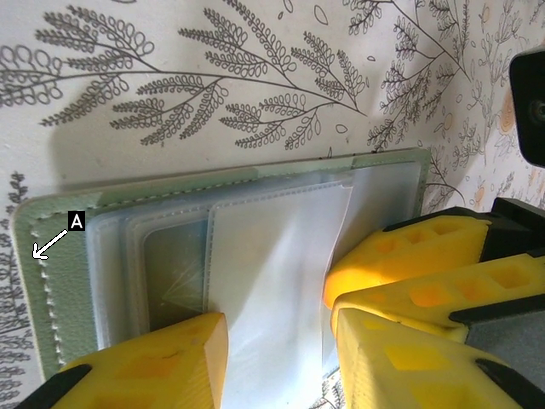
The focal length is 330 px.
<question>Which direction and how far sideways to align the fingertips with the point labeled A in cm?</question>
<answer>5.1 centimetres left</answer>
